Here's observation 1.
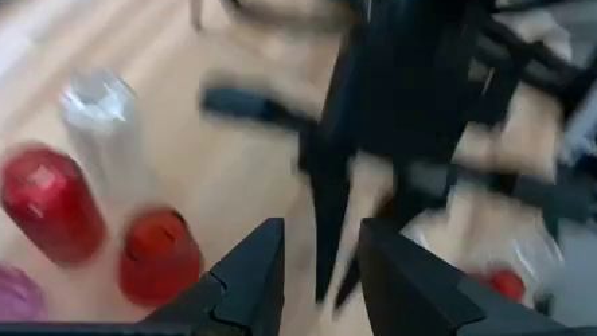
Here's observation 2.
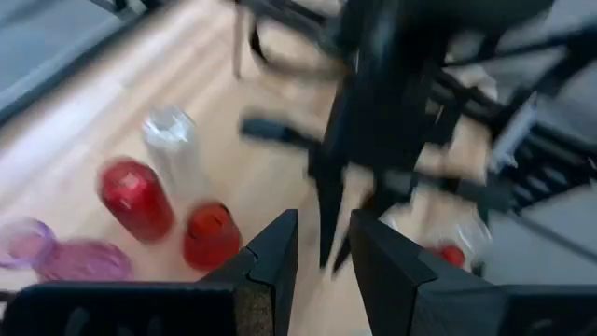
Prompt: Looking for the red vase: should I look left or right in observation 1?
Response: left

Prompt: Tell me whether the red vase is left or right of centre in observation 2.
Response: left

